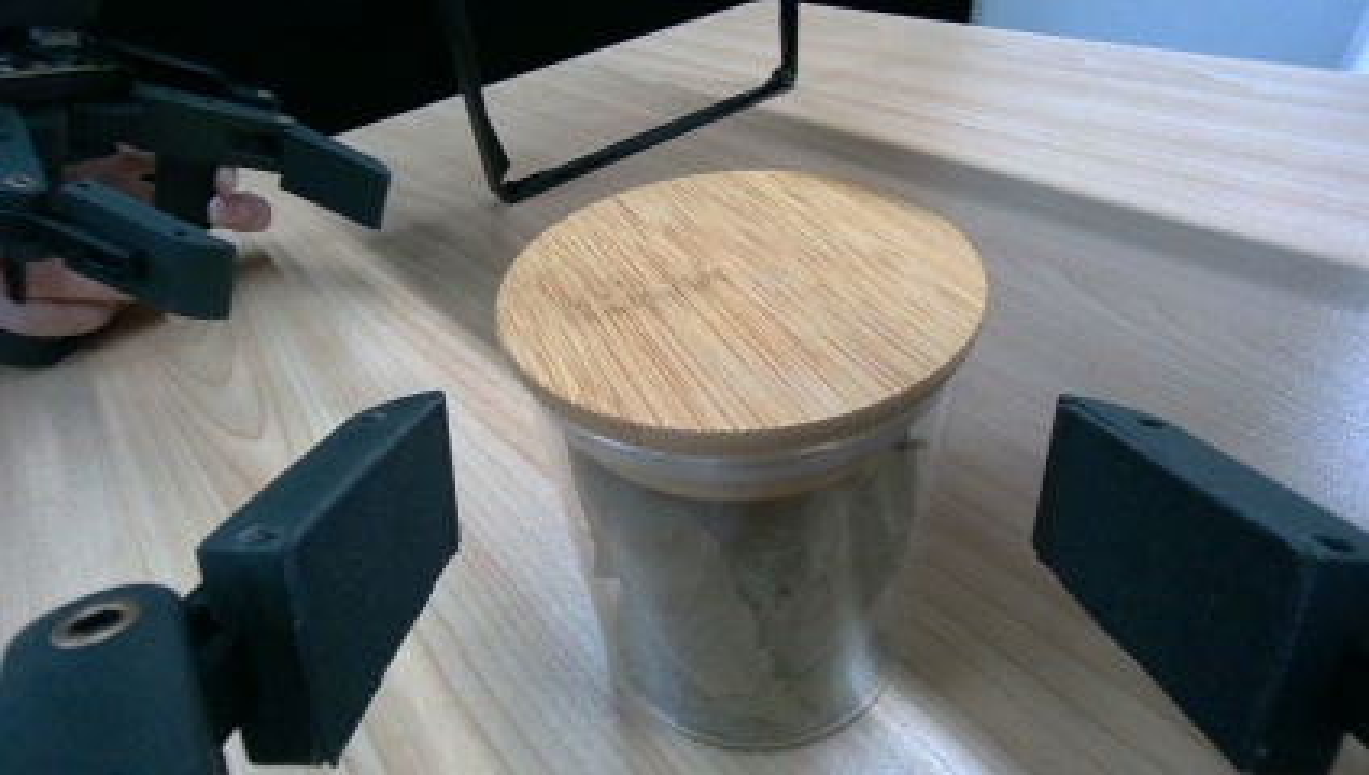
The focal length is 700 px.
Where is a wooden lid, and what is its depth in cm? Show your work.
Pixel: (737, 314)
Edges: (498, 313), (983, 313)
Size in pixels = 983 - 498 = 485 px
Real size: about 6.3 cm
Depth = focal length * real size / size in pixels = 700 * 6.3 / 485 = 9.1 cm
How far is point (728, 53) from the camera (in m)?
0.475
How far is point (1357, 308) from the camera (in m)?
0.210
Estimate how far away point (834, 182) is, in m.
0.117
